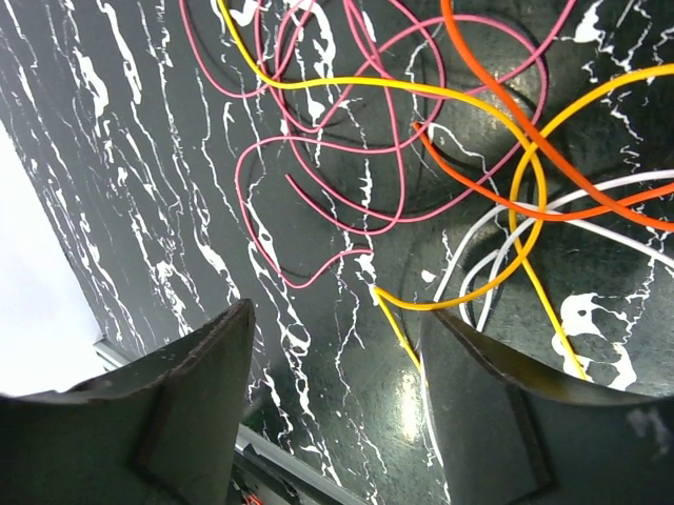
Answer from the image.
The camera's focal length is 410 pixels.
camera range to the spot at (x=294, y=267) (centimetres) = 22
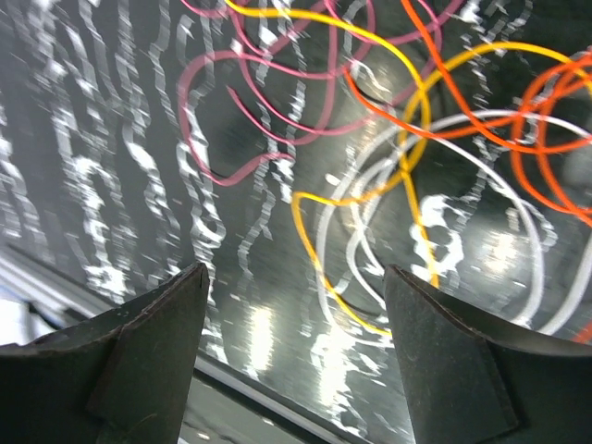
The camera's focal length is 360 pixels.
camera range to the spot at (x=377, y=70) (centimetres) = 17
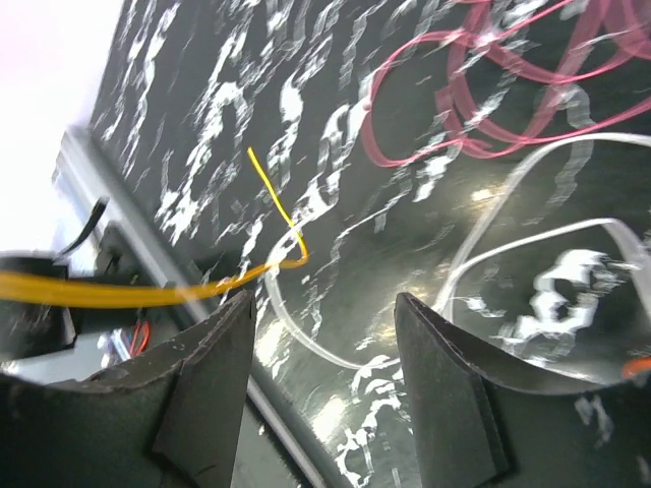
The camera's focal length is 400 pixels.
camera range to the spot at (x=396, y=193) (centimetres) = 24
